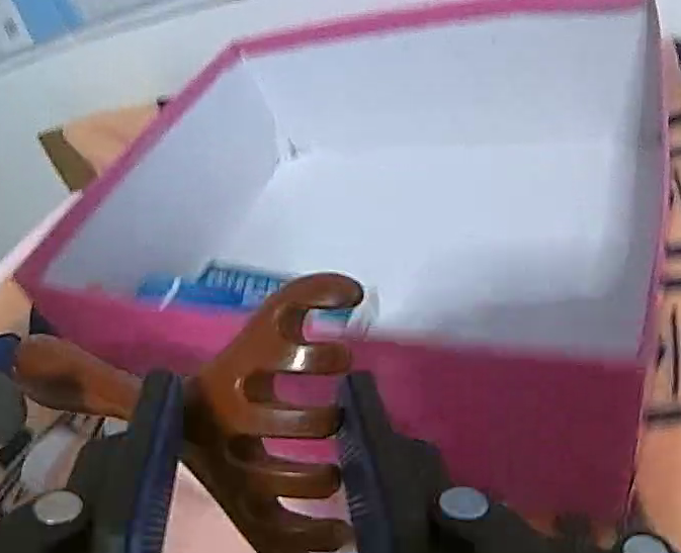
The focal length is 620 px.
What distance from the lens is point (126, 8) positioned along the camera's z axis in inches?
20.11

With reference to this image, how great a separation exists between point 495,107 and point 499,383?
0.252 meters

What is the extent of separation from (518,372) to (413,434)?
0.062 m

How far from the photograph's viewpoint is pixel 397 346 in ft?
0.578

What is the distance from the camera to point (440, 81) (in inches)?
14.79

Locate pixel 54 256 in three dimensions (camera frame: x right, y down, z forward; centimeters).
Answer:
(-15.3, -1.0, 31.0)

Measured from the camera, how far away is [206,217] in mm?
413

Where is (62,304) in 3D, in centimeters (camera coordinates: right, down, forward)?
(-13.0, 1.5, 27.3)

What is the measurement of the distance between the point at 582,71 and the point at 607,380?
241 millimetres

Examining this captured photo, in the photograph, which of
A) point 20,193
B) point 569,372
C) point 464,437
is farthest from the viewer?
point 20,193

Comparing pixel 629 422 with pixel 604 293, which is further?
pixel 604 293

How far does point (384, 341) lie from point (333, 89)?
28.2 centimetres

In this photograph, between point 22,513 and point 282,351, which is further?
point 282,351

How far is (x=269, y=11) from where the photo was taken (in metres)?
0.452

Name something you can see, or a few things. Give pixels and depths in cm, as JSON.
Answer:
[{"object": "pink box", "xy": [484, 407], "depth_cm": 18.1}, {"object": "brown wooden back scratcher", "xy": [296, 418], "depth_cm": 11.9}]

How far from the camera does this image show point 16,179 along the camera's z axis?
844 mm

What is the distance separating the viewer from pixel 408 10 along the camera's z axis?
35.0cm

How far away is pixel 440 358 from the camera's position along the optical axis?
0.171 meters
